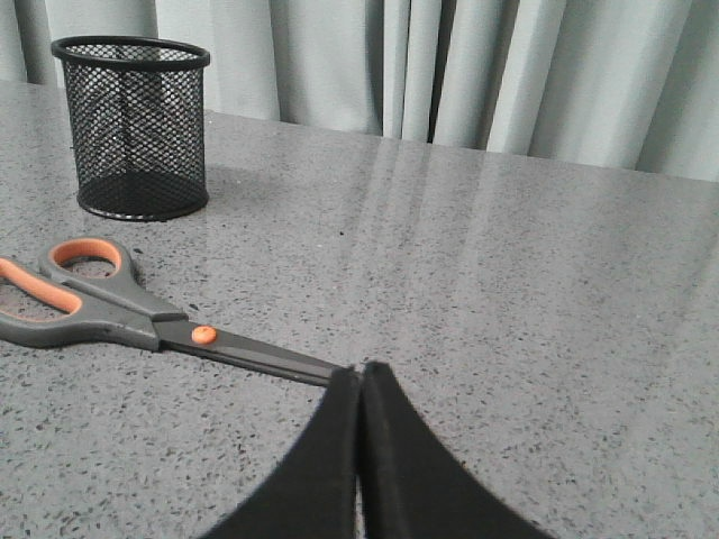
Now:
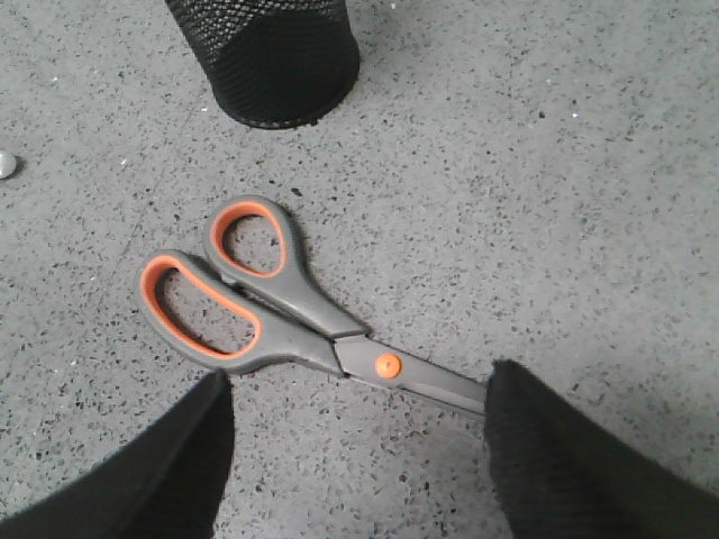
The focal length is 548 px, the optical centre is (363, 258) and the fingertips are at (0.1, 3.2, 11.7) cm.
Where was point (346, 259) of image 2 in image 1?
[176, 287]
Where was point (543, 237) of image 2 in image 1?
[342, 285]
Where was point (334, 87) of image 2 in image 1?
[184, 204]
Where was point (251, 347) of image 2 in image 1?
[65, 317]
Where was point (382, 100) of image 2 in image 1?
[223, 217]
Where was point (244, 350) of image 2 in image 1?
[57, 318]
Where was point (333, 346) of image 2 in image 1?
[152, 321]
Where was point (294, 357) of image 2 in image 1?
[110, 326]
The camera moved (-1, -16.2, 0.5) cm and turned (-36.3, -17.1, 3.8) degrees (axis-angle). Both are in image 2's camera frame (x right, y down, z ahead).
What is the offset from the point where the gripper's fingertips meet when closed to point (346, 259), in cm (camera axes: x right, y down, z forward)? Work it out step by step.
Match in image 1: (176, 287)
Lens distortion: small
Without the rotation = (176, 287) rotated by (36.3, 17.1, -3.8) degrees = (324, -84)
Disparity in y = -84 − 259 = -343 px
Pixels from centre = -84 − 258 = -342 px
Depth = (focal length × move down − pixels from centre × move ahead) / disparity = (548 × (-16.2) − (-342) × 0.5) / (-343) = (-8877.6 − (-171)) / (-343) = -8706.6 / (-343) = 25.4 cm
Right of the camera = (x − centre x) × depth / focal length = (346 − 363) × 25.4 / 548 = -0.8 cm
Down from the camera = (y − centre y) × depth / focal length = (259 − 258) × 25.4 / 548 = 0.0 cm
Offset = (right, down, depth) − fingertips = (-0.8, 0.0, 25.4) − (0.1, 3.2, 11.7) = (-0.9, -3.2, 13.7) cm
Would the fingertips close on that exact spot? no
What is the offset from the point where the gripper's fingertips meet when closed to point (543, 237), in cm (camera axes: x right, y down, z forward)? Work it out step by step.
Match in image 1: (342, 285)
Lens distortion: small
Without the rotation = (342, 285) rotated by (36.3, 17.1, -3.8) degrees = (516, -119)
Disparity in y = -119 − 237 = -356 px
Pixels from centre = -119 − 258 = -377 px
Depth = (focal length × move down − pixels from centre × move ahead) / disparity = (548 × (-16.2) − (-377) × 0.5) / (-356) = (-8877.6 − (-188.5)) / (-356) = -8689.1 / (-356) = 24.4 cm
Right of the camera = (x − centre x) × depth / focal length = (543 − 363) × 24.4 / 548 = 8.0 cm
Down from the camera = (y − centre y) × depth / focal length = (237 − 258) × 24.4 / 548 = -0.9 cm
Offset = (right, down, depth) − fingertips = (8.0, -0.9, 24.4) − (0.1, 3.2, 11.7) = (7.9, -4.1, 12.7) cm
Would the fingertips close on that exact spot? no
